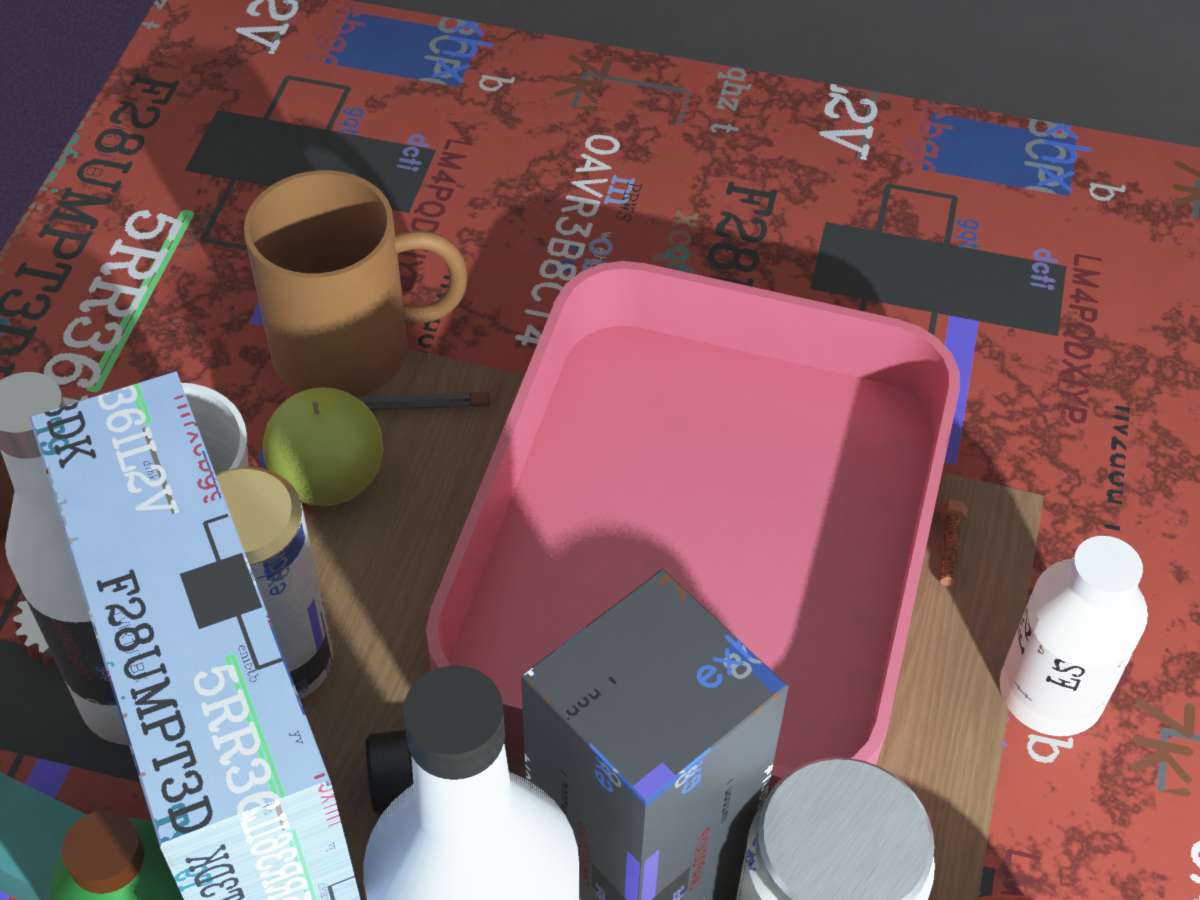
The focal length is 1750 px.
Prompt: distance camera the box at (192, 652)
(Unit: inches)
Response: Around 22.3 in.

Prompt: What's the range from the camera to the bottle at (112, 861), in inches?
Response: About 27.3 in from the camera.

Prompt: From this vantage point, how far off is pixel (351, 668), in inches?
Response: The camera is 34.5 in from pixel (351, 668).

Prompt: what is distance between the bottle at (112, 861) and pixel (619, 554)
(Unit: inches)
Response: Somewhere around 12.6 in.

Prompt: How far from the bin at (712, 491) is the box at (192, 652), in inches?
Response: Just about 16.6 in.

